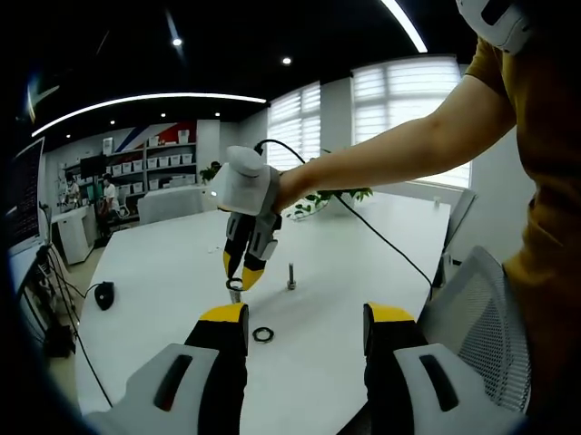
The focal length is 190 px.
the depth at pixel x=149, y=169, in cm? About 328.1 centimetres from the camera.
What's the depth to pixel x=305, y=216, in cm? Approximately 101.6 centimetres.
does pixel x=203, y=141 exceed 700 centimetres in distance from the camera No
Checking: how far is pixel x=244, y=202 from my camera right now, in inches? 8.2 inches, roughly.
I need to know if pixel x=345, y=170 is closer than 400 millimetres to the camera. Yes
